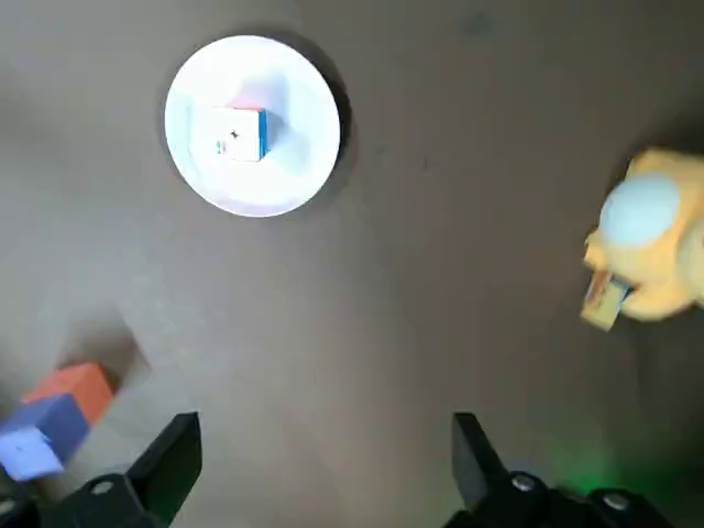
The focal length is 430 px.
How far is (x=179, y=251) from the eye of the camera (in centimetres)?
51.3

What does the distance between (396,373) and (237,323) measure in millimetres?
224

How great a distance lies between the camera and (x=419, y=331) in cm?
56.2

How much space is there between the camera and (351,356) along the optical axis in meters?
0.572

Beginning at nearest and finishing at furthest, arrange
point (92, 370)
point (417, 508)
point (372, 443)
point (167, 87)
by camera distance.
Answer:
point (167, 87), point (92, 370), point (372, 443), point (417, 508)

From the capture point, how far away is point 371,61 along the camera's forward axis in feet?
1.470

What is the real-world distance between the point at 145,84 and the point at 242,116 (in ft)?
0.412

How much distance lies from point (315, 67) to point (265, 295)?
0.271 meters

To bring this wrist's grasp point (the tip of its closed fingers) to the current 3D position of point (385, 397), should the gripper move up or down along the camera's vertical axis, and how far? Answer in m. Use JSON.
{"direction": "down", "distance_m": 0.130}

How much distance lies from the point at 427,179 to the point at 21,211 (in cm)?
47.1

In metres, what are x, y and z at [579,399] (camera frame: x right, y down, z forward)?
(0.326, 0.194, 0.611)

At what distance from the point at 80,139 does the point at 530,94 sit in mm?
497

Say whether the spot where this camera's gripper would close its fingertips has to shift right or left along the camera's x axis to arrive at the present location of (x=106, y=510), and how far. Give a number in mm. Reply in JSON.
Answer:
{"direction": "left", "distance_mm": 43}

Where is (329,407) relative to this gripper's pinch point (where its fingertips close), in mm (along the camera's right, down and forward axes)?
(-25, 145, 443)

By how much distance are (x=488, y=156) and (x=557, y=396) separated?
14.25 inches

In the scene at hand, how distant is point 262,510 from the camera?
0.661 m

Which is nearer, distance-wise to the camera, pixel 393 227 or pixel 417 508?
pixel 393 227

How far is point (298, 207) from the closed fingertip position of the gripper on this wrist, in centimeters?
35.0

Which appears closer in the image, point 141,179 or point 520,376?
point 141,179

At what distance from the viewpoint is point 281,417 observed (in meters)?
0.601

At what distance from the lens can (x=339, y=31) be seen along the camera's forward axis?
43.7 cm

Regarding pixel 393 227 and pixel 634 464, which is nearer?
pixel 393 227

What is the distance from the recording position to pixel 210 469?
24.73 inches

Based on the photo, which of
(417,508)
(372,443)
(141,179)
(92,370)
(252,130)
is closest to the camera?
(252,130)

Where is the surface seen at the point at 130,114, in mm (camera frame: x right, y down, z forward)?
(-242, -164, 458)

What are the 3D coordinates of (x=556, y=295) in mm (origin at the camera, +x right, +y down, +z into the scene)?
(263, 38, 552)

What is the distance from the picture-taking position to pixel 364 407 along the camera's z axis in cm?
60.1
